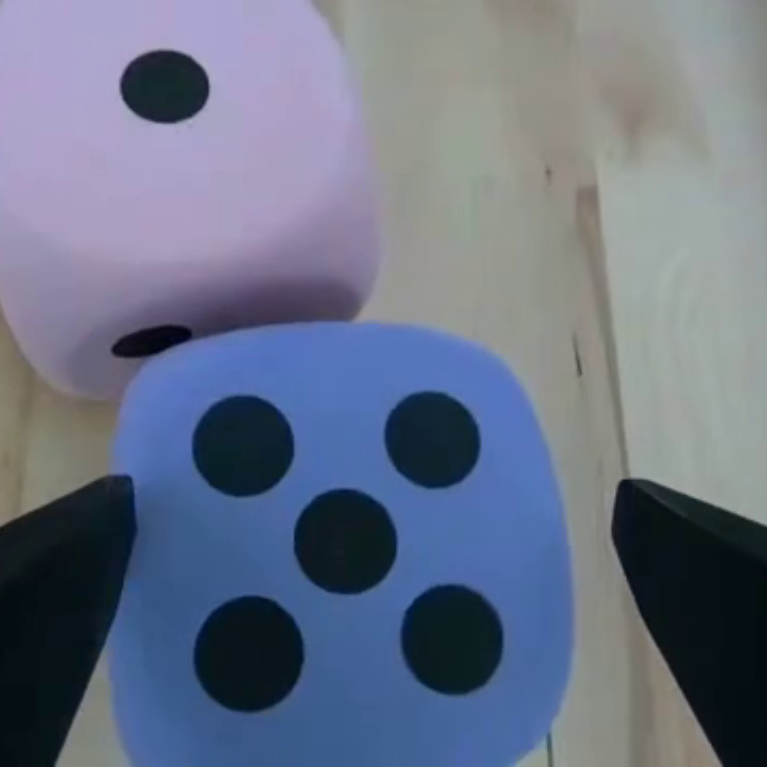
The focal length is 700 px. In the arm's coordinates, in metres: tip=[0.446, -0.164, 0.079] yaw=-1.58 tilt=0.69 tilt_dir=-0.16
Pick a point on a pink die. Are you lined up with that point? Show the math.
Pink die: at (162, 182)
Going straight down, the gripper lands at: (372, 507)
Offset right in the picture ≈ -0.039 m
Offset up in the picture ≈ 0.059 m
Picture right, in the arm's axes = (cos(yaw), sin(yaw)) = (cos(-1.58), sin(-1.58)) = (-0.009, -1.000)
Picture up, in the arm's axes = (-sin(yaw), cos(yaw)) = (1.000, -0.009)
Move = offset right * picture right + offset up * picture up = -0.039 * (-0.009, -1.000) + 0.059 * (1.000, -0.009) = (0.059, 0.038) m
Target = tip + move = (0.446, -0.164) + (0.059, 0.038) = (0.505, -0.126) m
Length of the move = sqrt(0.059^2 + 0.038^2) = 0.070 m
Lined up (within 0.02 m)? 0.070 >= 0.02, so no
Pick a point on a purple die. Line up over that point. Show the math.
Purple die: at (337, 540)
Going straight down, the gripper lands at: (372, 507)
Offset right in the picture ≈ -0.006 m
Offset up in the picture ≈ -0.005 m
Picture right, in the arm's axes = (cos(yaw), sin(yaw)) = (cos(-1.58), sin(-1.58)) = (-0.009, -1.000)
Picture up, in the arm's axes = (-sin(yaw), cos(yaw)) = (1.000, -0.009)
Move = offset right * picture right + offset up * picture up = -0.006 * (-0.009, -1.000) + (-0.005) * (1.000, -0.009) = (-0.005, 0.006) m
Target = tip + move = (0.446, -0.164) + (-0.005, 0.006) = (0.441, -0.158) m
Length of the move = sqrt((-0.005)^2 + 0.006^2) = 0.008 m
Lined up before the move (within 0.02 m)? 0.008 < 0.02, so yes
